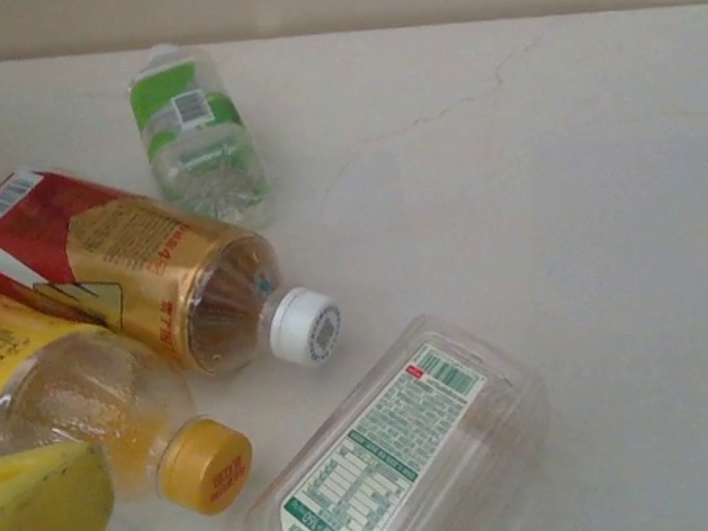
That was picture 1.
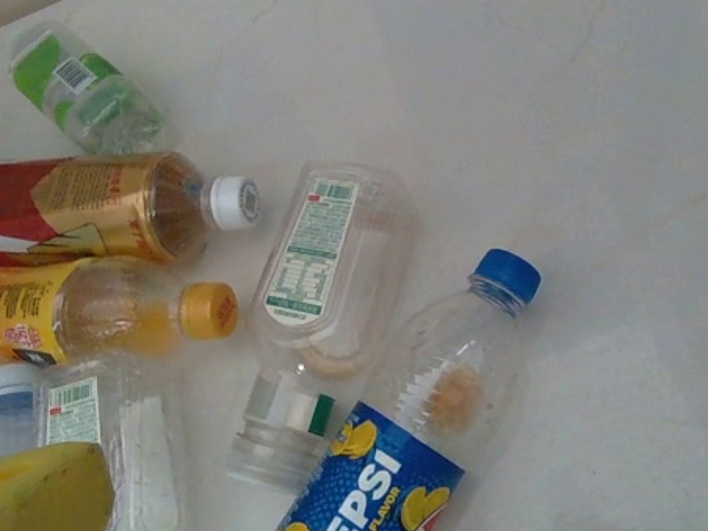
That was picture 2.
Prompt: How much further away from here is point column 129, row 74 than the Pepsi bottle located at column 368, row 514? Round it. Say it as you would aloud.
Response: twenty-four centimetres

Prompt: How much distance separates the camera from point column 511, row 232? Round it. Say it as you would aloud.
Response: thirty-three centimetres

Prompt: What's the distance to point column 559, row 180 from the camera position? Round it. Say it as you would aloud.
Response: thirty-four centimetres

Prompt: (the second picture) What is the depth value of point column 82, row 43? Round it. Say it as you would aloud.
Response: forty-three centimetres

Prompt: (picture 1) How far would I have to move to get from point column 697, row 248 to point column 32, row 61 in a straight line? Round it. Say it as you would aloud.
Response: fifty-three centimetres

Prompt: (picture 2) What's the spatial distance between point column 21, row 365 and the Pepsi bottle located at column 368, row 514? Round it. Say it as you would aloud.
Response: twenty-two centimetres

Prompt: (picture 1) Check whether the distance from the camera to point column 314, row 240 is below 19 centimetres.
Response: nope

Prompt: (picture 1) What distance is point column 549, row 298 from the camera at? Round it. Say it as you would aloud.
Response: twenty-eight centimetres

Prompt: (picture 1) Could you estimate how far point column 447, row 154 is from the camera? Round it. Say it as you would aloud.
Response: thirty-six centimetres

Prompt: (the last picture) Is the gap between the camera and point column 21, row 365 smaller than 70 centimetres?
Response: yep

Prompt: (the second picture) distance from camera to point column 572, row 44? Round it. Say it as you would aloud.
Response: thirty-seven centimetres

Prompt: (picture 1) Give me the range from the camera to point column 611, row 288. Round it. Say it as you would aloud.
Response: twenty-eight centimetres

